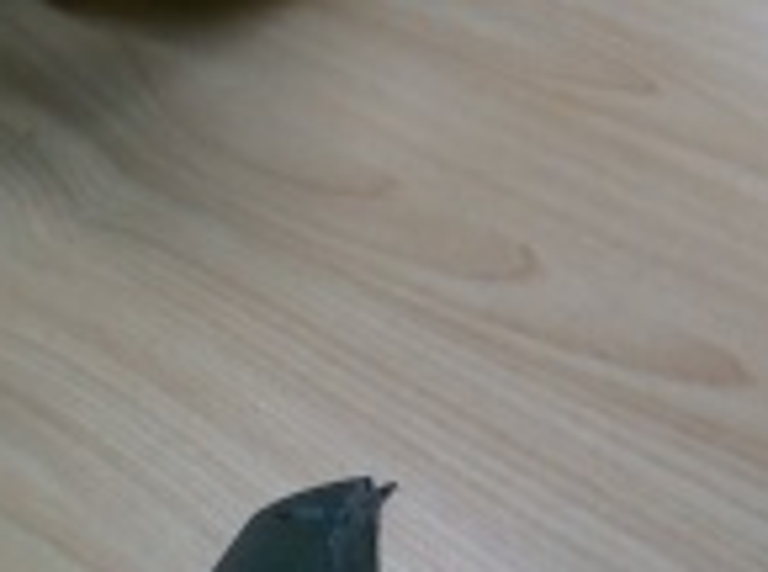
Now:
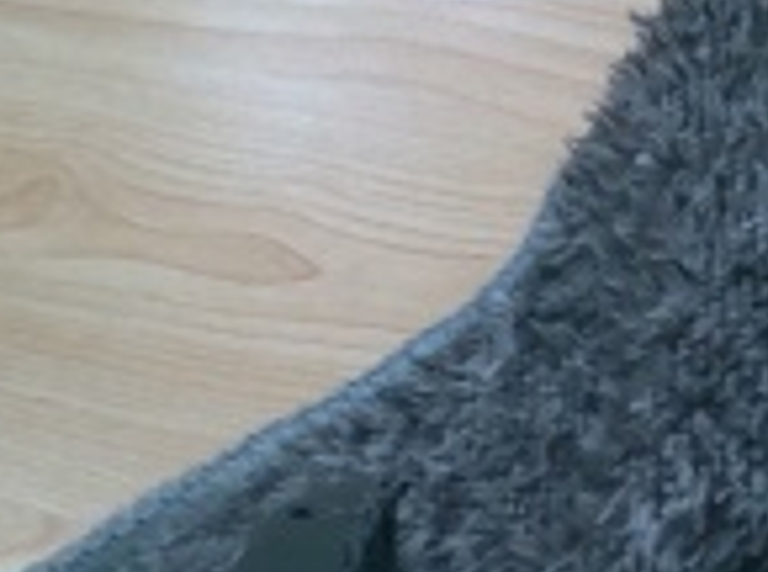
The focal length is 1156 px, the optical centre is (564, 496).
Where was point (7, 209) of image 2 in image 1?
out of view
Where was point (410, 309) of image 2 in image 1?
out of view
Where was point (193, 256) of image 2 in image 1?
out of view
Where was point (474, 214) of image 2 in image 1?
out of view
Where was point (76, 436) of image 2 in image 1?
out of view
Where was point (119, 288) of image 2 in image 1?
out of view
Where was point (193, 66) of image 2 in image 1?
out of view
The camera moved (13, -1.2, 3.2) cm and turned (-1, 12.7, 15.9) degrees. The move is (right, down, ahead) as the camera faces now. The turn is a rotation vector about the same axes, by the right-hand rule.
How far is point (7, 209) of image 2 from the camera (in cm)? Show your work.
Match in image 1: out of view, so can't triangulate
Depth by eye ≈ 20.2 cm
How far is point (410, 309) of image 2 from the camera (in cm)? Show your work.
Match in image 1: out of view, so can't triangulate
Depth by eye ≈ 18.4 cm
